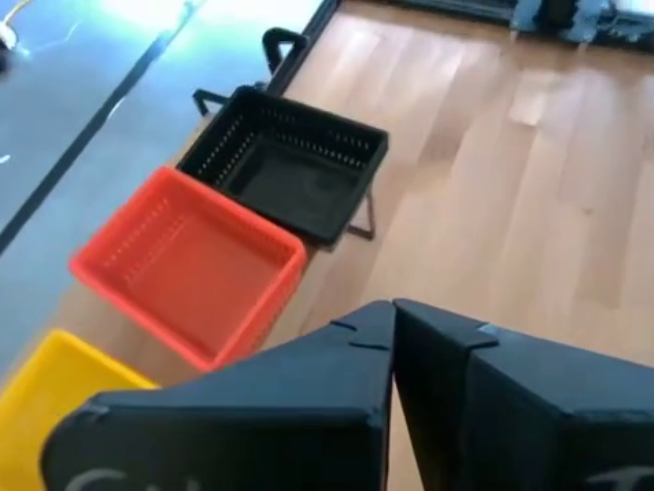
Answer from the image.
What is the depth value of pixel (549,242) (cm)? 55.2
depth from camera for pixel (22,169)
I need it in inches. 68.7
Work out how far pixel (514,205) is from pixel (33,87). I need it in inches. 85.6
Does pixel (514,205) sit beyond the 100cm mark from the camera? No.
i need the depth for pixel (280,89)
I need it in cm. 72.8
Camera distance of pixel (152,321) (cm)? 32.7
